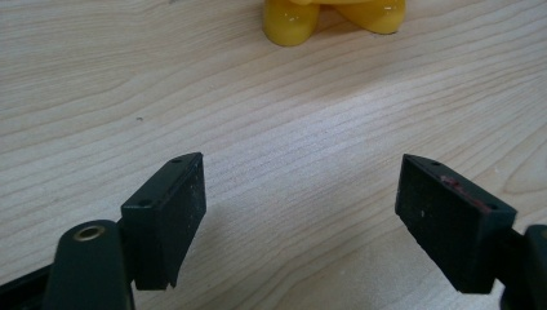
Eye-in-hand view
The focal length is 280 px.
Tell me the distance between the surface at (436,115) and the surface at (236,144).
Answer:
roughly 105 mm
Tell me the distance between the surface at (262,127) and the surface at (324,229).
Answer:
roughly 54 mm
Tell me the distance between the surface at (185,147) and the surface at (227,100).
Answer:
roughly 33 mm
